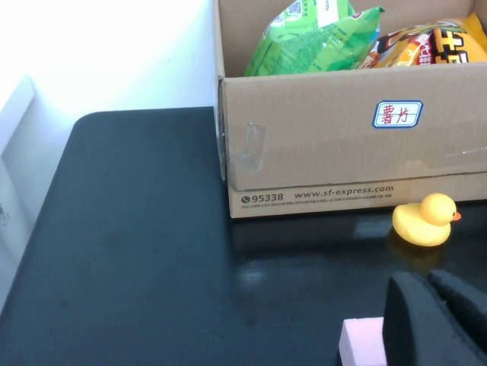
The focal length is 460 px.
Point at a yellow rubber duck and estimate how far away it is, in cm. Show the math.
Location: (421, 224)
Opposite edges: (397, 232), (456, 212)
Apparent size = sqrt((456 - 397)^2 + (232 - 212)^2) = 62 px
Actual size: about 5.3 cm
Distance from the camera = focal length * actual size / apparent size = 460 * 5.3 / 62 = 39.3 cm
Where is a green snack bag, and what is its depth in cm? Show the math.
Location: (316, 36)
Opposite edges: (261, 39), (379, 31)
Apparent size = sqrt((379 - 261)^2 + (39 - 31)^2) = 118 px
Actual size: about 11.0 cm
Distance from the camera = focal length * actual size / apparent size = 460 * 11.0 / 118 = 42.9 cm
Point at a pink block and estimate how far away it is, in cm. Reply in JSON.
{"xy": [361, 346], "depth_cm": 31.2}
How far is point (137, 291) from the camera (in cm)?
38.4
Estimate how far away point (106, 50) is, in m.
0.56
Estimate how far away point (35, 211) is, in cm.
69.2
